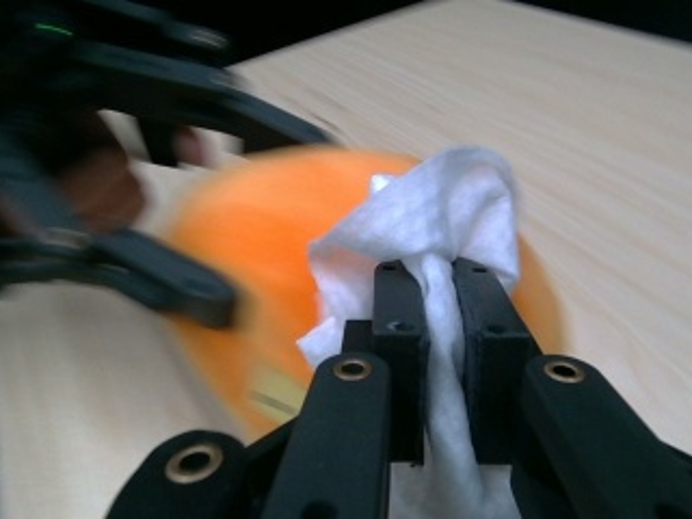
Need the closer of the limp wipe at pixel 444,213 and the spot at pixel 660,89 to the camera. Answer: limp wipe at pixel 444,213
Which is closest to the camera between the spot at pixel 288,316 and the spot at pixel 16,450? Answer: spot at pixel 288,316
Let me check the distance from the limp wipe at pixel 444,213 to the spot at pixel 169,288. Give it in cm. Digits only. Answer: 6.5
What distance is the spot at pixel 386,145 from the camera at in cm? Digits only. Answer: 35.8
